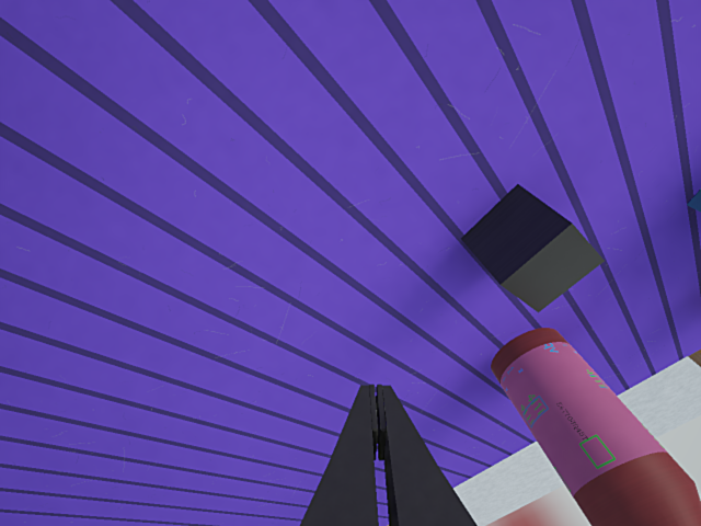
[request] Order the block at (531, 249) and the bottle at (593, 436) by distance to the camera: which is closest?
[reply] The block
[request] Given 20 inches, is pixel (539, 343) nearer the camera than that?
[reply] Yes
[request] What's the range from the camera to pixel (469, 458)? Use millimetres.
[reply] About 420 millimetres
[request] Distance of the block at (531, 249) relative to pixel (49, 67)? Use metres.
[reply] About 0.199 metres
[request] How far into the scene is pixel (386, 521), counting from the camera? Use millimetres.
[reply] About 490 millimetres
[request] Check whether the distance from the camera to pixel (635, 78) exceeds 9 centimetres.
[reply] Yes
